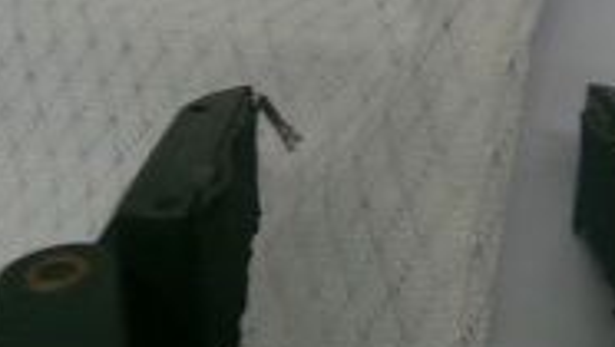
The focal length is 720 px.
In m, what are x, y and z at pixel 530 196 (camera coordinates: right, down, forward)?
(0.033, 0.003, 0.105)

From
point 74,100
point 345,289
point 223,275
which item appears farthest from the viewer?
point 74,100

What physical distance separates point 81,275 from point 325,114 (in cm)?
5.5

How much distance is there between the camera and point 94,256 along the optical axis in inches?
2.78

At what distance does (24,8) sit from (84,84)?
23 mm

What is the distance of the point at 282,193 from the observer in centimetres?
11.2

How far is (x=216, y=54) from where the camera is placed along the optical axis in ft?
0.405

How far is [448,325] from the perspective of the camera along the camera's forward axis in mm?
98

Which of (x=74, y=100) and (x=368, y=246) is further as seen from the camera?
(x=74, y=100)

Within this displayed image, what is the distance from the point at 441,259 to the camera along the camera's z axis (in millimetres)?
99

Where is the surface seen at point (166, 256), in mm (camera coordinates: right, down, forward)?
(-13, 8, 72)

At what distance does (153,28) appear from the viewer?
12.8 centimetres

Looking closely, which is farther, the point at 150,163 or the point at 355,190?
the point at 355,190

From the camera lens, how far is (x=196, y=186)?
0.248 feet

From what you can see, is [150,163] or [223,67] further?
[223,67]

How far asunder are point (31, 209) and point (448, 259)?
73 millimetres

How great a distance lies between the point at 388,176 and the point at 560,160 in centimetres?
2.6

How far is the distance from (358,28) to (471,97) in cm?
2.4

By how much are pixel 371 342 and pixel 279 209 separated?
2.5cm

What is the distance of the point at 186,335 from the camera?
0.245ft

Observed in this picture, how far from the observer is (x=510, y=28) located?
0.107 meters

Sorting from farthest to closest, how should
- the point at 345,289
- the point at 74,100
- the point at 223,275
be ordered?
the point at 74,100
the point at 345,289
the point at 223,275

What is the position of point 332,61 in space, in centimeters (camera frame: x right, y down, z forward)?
(0.4, -1.8, 11.6)
